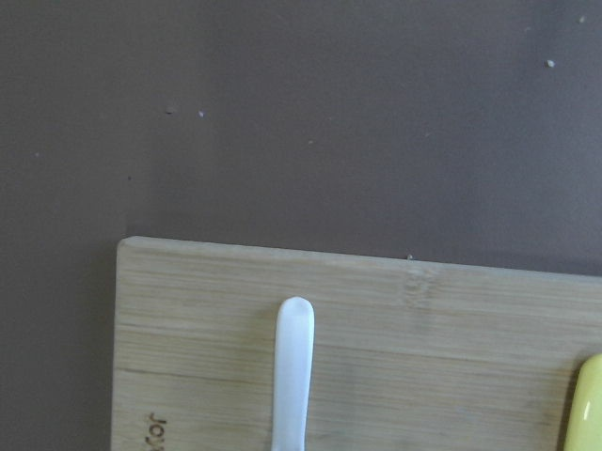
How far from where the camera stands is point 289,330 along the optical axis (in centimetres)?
19.4

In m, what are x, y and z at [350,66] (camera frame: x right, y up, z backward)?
(0.023, 0.075, -0.207)

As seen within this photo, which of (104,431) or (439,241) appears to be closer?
(439,241)

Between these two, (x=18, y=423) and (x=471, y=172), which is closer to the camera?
(x=471, y=172)

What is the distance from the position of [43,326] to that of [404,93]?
0.726 feet

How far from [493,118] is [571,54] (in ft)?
0.148

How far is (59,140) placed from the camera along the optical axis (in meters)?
0.219

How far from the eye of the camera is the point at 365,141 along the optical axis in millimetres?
211

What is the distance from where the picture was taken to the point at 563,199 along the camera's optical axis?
0.208m

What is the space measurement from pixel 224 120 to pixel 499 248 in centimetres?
14.8

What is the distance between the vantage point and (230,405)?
21.1cm

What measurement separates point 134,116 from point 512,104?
0.182 m

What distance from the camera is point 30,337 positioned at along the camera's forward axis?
9.13 inches

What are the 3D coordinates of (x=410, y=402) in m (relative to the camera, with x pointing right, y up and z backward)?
(0.051, -0.085, -0.206)

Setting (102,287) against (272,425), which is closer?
(272,425)

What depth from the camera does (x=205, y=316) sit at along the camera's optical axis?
0.679 ft

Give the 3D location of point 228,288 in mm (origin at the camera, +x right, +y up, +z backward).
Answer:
(-35, -31, -205)

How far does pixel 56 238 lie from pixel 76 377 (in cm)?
7.6

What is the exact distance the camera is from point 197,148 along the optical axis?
216 mm

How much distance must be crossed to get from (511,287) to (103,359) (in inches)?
8.17

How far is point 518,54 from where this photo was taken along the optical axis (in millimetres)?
202
